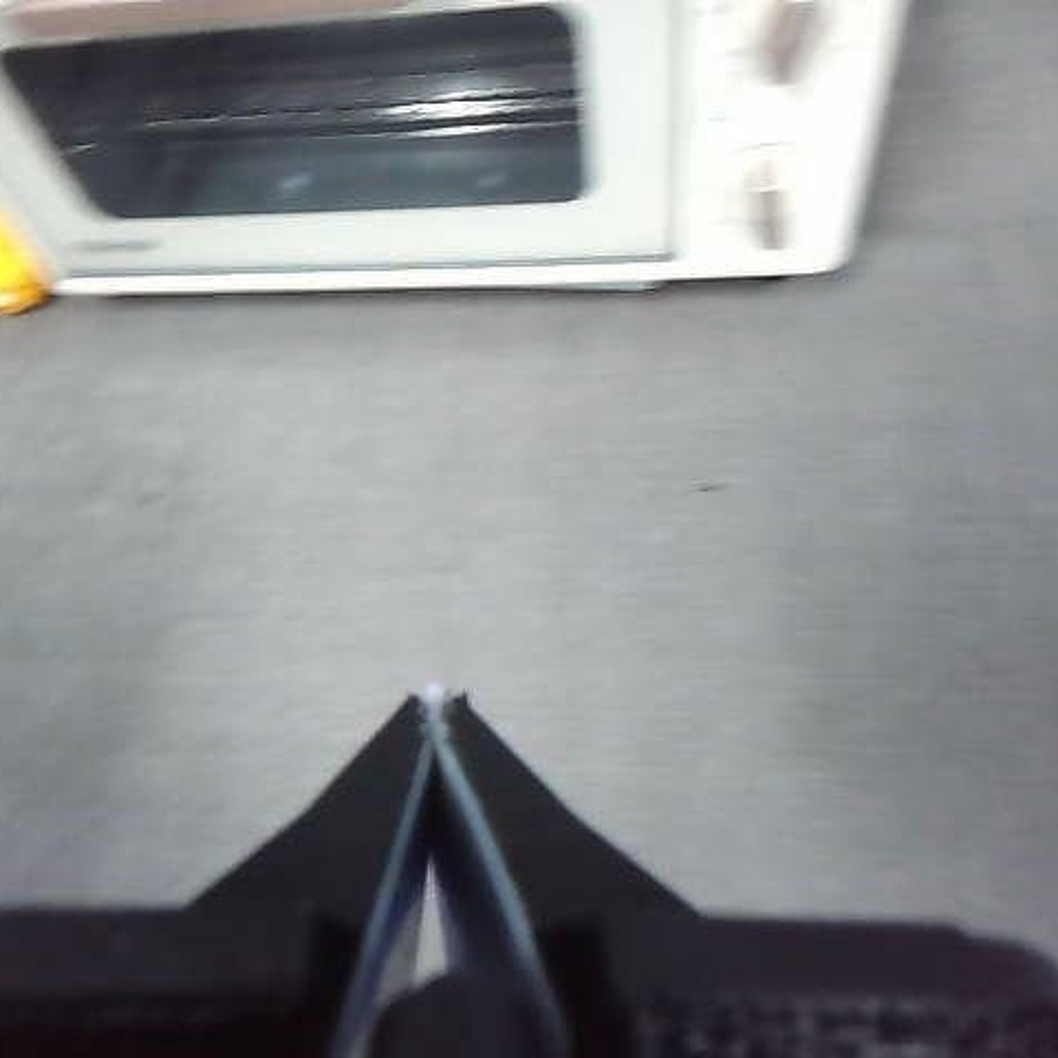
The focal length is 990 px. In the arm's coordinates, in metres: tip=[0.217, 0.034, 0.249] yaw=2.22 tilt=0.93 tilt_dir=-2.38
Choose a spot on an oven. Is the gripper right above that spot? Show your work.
Oven: at (380, 142)
Spot straight below the gripper: (537, 973)
Offset right in the picture: about -0.041 m
Offset up in the picture: about 0.281 m
Picture right, in the arm's axes = (cos(yaw), sin(yaw)) = (cos(2.22), sin(2.22)) = (-0.605, 0.797)
Picture up, in the arm's axes = (-sin(yaw), cos(yaw)) = (-0.797, -0.605)
Move = offset right * picture right + offset up * picture up = -0.041 * (-0.605, 0.797) + 0.281 * (-0.797, -0.605) = (-0.199, -0.203) m
Goal = tip + move = (0.217, 0.034) + (-0.199, -0.203) = (0.018, -0.169) m
Length of the move = sqrt((-0.199)^2 + (-0.203)^2) = 0.284 m
Lined up (within 0.02 m)? 0.284 >= 0.02, so no
